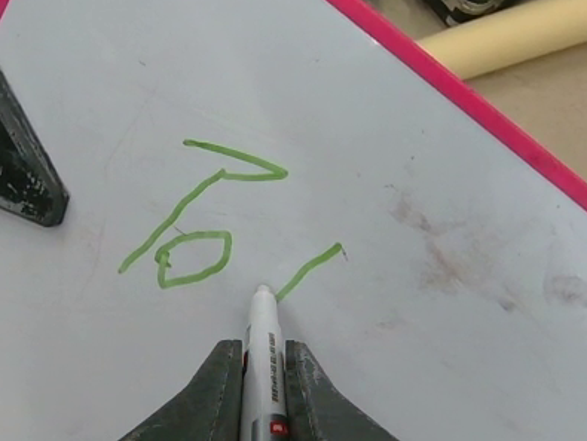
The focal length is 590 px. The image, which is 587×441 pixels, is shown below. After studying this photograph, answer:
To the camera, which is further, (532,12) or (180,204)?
(532,12)

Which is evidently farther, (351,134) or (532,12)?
(532,12)

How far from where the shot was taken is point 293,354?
0.130 meters

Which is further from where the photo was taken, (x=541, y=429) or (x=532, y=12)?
(x=532, y=12)

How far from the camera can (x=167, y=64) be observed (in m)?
0.176

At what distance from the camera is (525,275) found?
17.2 centimetres

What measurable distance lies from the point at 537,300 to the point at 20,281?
171mm

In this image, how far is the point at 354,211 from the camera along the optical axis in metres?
0.176

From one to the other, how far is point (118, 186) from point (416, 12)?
0.293 meters

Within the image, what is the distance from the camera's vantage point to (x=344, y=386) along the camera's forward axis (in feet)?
0.621

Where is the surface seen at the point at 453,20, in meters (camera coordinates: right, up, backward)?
(0.103, 0.128, -0.394)

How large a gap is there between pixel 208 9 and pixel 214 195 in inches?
2.08

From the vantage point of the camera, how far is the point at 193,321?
7.62 inches

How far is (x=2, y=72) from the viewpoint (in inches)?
7.32

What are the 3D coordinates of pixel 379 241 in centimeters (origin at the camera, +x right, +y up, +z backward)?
(2.6, -0.6, -17.7)

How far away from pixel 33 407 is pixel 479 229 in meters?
0.172

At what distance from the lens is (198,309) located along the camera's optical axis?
192 mm

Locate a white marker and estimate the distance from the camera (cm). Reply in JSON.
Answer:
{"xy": [262, 327], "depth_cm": 14.9}
